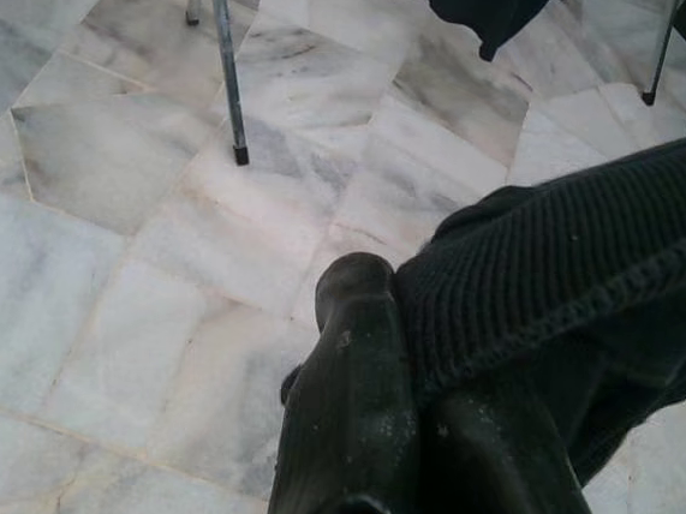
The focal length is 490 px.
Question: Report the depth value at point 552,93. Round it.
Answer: 45 inches

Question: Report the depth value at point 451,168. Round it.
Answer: 37 inches

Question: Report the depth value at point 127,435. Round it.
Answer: 25 inches

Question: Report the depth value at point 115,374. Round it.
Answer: 26 inches

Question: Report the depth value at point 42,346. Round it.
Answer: 26 inches

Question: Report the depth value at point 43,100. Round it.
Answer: 34 inches

